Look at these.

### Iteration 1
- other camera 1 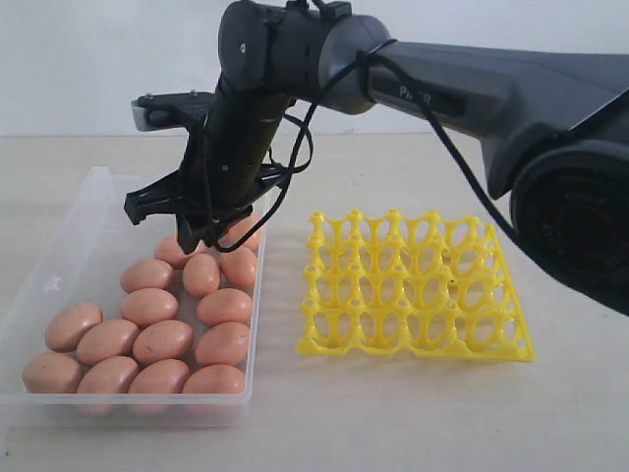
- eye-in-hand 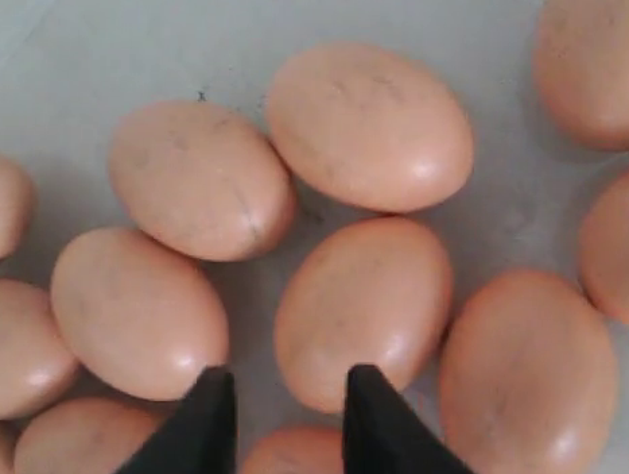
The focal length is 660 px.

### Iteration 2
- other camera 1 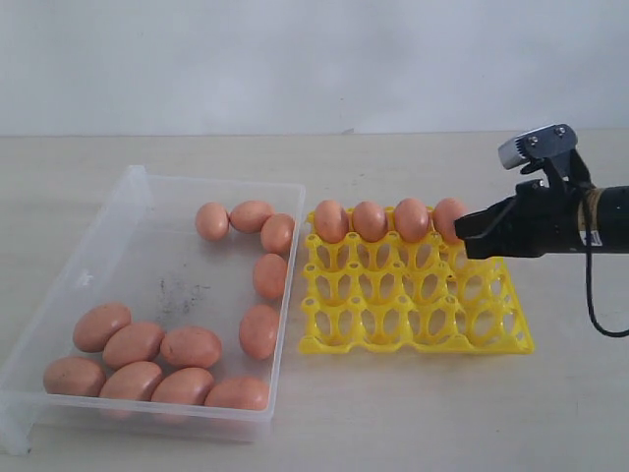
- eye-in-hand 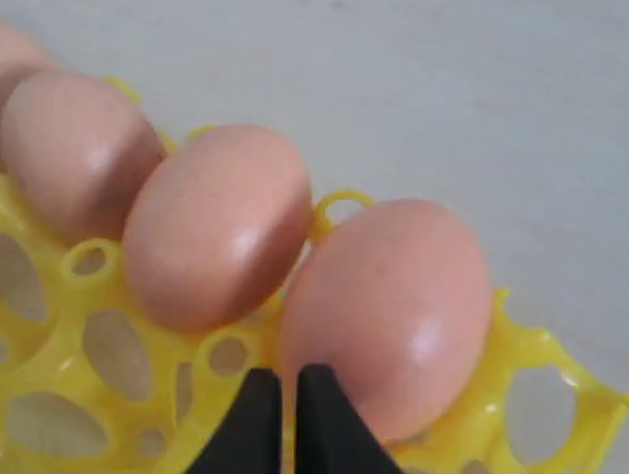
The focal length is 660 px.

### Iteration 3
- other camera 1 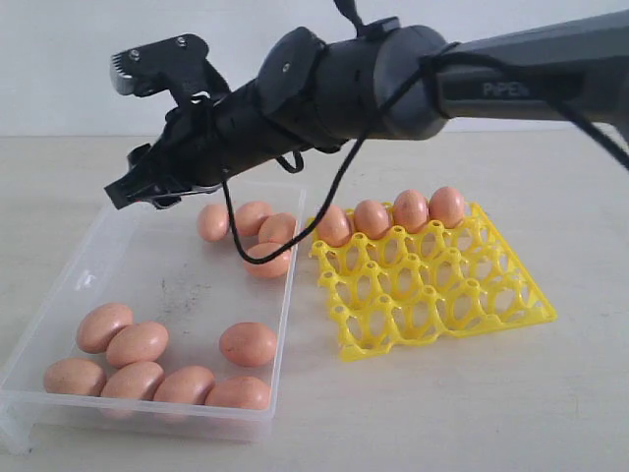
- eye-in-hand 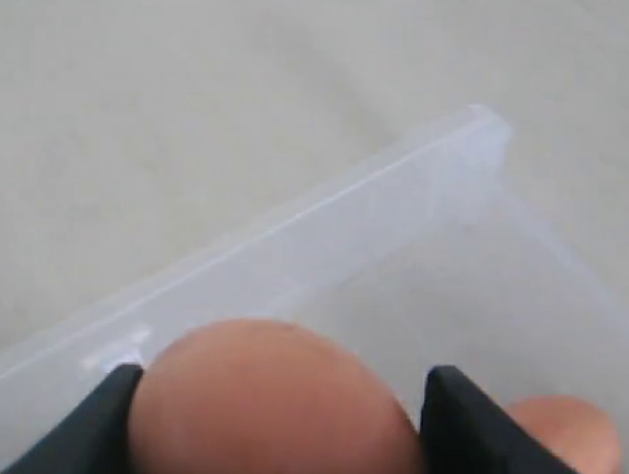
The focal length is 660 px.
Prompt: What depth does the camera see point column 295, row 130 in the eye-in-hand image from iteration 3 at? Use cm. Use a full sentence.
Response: Point column 295, row 130 in the eye-in-hand image from iteration 3 is at a depth of 37.1 cm.

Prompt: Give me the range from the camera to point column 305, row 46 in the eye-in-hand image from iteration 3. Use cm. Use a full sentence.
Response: Along the camera's viewing axis, point column 305, row 46 in the eye-in-hand image from iteration 3 is 40.9 cm out.

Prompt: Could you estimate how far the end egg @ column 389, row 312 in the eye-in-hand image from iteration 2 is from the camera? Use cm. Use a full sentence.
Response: Looking through the camera, the end egg @ column 389, row 312 in the eye-in-hand image from iteration 2 is about 12.6 cm away.

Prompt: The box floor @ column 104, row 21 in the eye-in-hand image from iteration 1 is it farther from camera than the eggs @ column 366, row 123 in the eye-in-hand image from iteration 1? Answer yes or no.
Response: Yes.

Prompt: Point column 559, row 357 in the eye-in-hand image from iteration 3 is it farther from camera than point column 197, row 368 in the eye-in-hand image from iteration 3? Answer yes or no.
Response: Yes.

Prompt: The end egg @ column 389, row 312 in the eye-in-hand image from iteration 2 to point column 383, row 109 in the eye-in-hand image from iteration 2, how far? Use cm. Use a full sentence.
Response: As the crow flies, the end egg @ column 389, row 312 in the eye-in-hand image from iteration 2 to point column 383, row 109 in the eye-in-hand image from iteration 2 is 14.7 cm.

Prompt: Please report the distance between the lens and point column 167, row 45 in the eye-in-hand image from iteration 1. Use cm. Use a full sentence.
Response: Measured from the camera, point column 167, row 45 in the eye-in-hand image from iteration 1 is 22.1 cm away.

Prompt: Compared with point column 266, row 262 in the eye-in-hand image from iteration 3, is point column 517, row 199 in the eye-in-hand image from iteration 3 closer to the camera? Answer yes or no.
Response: No.

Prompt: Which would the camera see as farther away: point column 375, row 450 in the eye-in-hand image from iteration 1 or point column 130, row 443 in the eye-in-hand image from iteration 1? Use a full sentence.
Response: Between point column 375, row 450 in the eye-in-hand image from iteration 1 and point column 130, row 443 in the eye-in-hand image from iteration 1, the object deeper in the scene is point column 130, row 443 in the eye-in-hand image from iteration 1.

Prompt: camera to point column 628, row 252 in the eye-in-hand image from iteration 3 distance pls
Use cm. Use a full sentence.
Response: The camera is separated from point column 628, row 252 in the eye-in-hand image from iteration 3 by 31.6 cm.

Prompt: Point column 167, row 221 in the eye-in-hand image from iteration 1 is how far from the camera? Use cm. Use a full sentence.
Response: As far as I can tell, point column 167, row 221 in the eye-in-hand image from iteration 1 is 17.4 cm from the camera.

